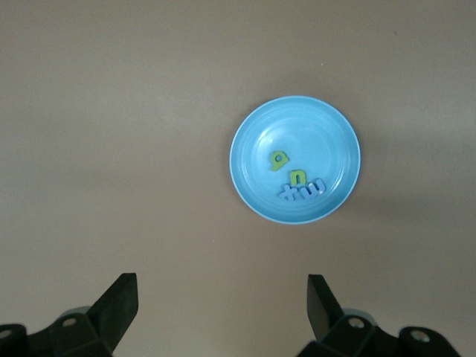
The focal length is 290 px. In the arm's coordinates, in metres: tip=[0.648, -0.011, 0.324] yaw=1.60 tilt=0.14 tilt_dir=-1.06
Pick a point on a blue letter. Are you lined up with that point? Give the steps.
Blue letter: pixel (303, 191)
Spot straight below the gripper: (258, 189)
Offset right in the picture ≈ 0.073 m
Offset up in the picture ≈ -0.003 m
Picture right, in the arm's axes = (cos(yaw), sin(yaw)) = (cos(1.60), sin(1.60)) = (-0.029, 1.000)
Picture up, in the arm's axes = (-sin(yaw), cos(yaw)) = (-1.000, -0.029)
Move = offset right × picture right + offset up × picture up = 0.073 × (-0.029, 1.000) + (-0.003) × (-1.000, -0.029) = (0.001, 0.073) m
New position = tip + move = (0.648, -0.011) + (0.001, 0.073) = (0.649, 0.062) m
Distance to move = √(0.001² + 0.073²) = 0.073 m
Lined up (within 0.02 m)? 0.073 ≥ 0.02, so no
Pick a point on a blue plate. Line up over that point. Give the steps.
Blue plate: pixel (297, 127)
Spot straight below the gripper: (258, 189)
Offset right in the picture ≈ 0.062 m
Offset up in the picture ≈ 0.098 m
Picture right, in the arm's axes = (cos(yaw), sin(yaw)) = (cos(1.60), sin(1.60)) = (-0.029, 1.000)
Picture up, in the arm's axes = (-sin(yaw), cos(yaw)) = (-1.000, -0.029)
Move = offset right × picture right + offset up × picture up = 0.062 × (-0.029, 1.000) + 0.098 × (-1.000, -0.029) = (-0.100, 0.059) m
New position = tip + move = (0.648, -0.011) + (-0.100, 0.059) = (0.548, 0.048) m
Distance to move = √((-0.100)² + 0.059²) = 0.116 m
Lined up to begin with (within 0.02 m)? 0.116 ≥ 0.02, so no
